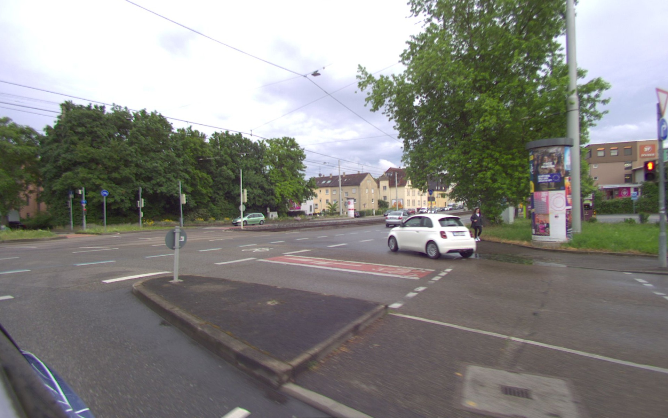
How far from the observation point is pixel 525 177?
17.1m

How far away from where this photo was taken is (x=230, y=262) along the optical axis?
10.6m

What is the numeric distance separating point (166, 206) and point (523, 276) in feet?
131

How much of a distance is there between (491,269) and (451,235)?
69.1 inches

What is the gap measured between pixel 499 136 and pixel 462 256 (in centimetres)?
1038

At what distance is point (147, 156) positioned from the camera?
3926 cm

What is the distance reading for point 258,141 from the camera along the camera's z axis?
201ft

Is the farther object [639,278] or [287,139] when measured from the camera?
[287,139]

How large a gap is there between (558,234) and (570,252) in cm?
88

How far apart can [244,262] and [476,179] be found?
44.8 ft

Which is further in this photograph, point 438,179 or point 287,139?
point 287,139

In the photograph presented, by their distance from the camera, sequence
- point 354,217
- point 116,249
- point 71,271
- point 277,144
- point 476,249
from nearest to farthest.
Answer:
point 71,271 → point 476,249 → point 116,249 → point 277,144 → point 354,217

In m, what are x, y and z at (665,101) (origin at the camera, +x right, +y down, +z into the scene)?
(8.84, -2.72, 9.11)

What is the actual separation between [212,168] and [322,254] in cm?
3928

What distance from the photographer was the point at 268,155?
59151 millimetres

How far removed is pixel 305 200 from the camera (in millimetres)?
61411

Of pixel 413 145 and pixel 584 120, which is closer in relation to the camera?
pixel 584 120

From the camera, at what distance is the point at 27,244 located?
1769cm

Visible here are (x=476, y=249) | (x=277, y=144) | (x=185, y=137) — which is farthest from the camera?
(x=277, y=144)

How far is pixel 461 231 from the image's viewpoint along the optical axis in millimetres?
11048

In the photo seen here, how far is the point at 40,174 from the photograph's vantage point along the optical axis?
40005 mm

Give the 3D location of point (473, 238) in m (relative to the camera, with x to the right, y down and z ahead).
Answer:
(4.61, 0.96, 11.05)

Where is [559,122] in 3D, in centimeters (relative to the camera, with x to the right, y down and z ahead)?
(1055, -380, 1585)
